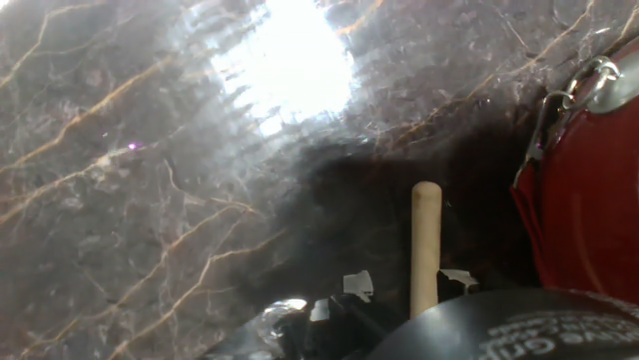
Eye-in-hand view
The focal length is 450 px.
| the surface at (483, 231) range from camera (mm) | 249 |
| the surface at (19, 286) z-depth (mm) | 244 |
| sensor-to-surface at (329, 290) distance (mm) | 251 |
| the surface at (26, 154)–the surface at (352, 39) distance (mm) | 179 |
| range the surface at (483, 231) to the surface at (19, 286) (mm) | 254 |
